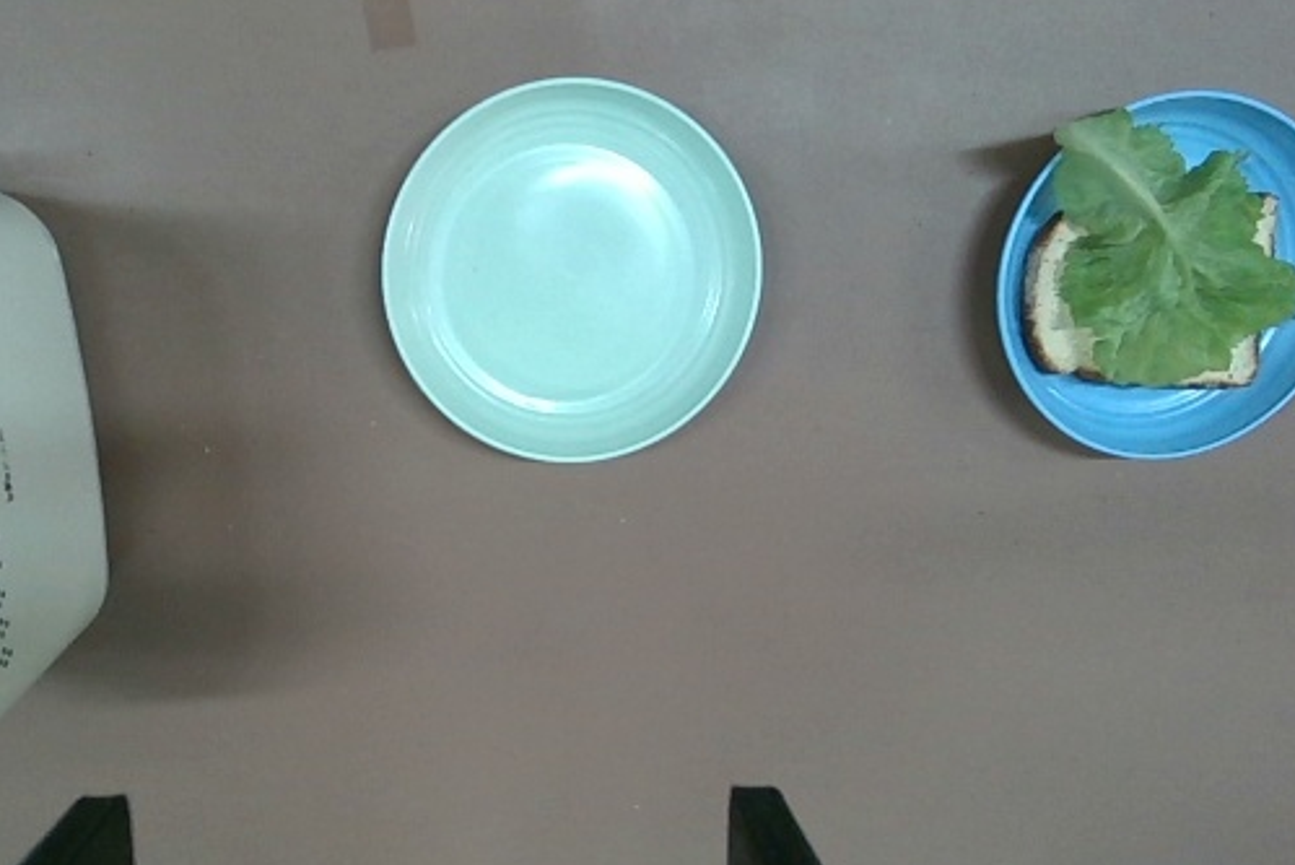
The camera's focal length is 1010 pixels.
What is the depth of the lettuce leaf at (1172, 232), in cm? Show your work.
Actual span ~ 10.9 cm
Edges: (1059, 290), (1251, 193)
Span in pixels = sqrt((1251 - 1059)**2 + (290 - 193)**2) = 215 px
Distance from the camera = focal length * actual span / span in pixels = 1010 * 10.9 / 215 = 51.2 cm
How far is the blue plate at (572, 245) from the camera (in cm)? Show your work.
Actual span ~ 19.9 cm
Edges: (436, 405), (706, 135)
Span in pixels = sqrt((706 - 436)**2 + (405 - 135)**2) = 382 px
Distance from the camera = focal length * actual span / span in pixels = 1010 * 19.9 / 382 = 52.6 cm
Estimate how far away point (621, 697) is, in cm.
59.9
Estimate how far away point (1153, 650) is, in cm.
61.0
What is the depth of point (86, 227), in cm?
53.4
